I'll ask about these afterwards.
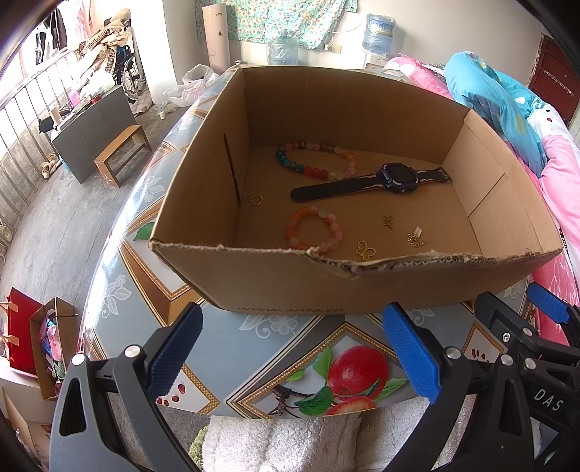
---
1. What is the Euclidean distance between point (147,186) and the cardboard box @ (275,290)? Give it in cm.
23.8 cm
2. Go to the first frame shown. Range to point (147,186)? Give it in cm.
23.7 cm
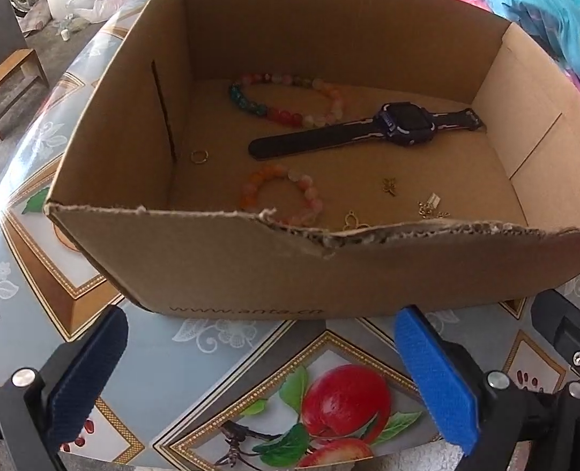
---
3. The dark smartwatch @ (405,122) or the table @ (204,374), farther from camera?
the dark smartwatch
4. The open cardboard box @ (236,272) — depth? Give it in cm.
11.0 cm
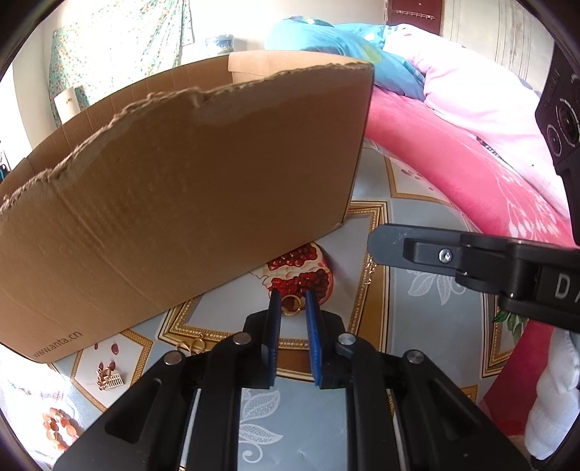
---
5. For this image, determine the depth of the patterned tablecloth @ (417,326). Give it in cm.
11.5 cm
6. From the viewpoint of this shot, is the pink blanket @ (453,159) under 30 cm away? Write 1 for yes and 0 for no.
1
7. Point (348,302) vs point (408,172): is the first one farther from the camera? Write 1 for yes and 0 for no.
0
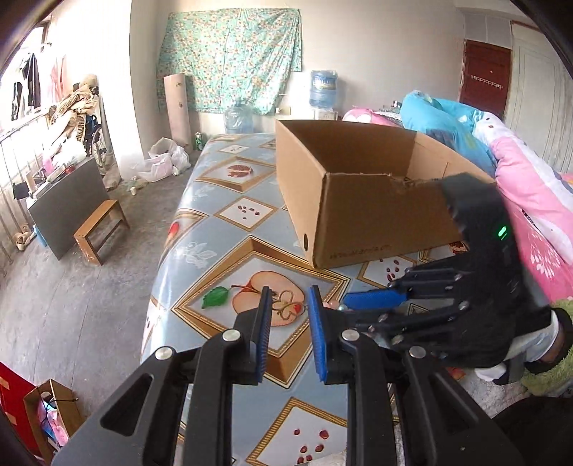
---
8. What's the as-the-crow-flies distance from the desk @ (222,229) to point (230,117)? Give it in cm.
185.4 cm
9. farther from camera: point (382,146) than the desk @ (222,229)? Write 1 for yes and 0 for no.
1
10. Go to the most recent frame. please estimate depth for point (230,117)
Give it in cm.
171.4 cm
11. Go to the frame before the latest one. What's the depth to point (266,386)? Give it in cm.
6.8 cm
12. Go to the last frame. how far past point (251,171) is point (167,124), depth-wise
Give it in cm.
121.0 cm
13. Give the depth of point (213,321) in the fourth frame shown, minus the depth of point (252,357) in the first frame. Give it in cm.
3.2 cm
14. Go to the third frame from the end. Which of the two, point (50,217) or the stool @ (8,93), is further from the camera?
the stool @ (8,93)
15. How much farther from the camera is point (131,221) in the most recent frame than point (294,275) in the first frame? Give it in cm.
98.2 cm
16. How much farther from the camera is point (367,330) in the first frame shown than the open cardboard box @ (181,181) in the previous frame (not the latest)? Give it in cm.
9.6 cm
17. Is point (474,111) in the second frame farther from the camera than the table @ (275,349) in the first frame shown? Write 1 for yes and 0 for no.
1
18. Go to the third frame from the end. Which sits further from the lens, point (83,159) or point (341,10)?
point (341,10)
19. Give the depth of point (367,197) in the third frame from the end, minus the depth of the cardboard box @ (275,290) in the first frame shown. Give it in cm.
12.0 cm
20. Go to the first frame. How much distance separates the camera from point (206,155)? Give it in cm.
12.6 cm
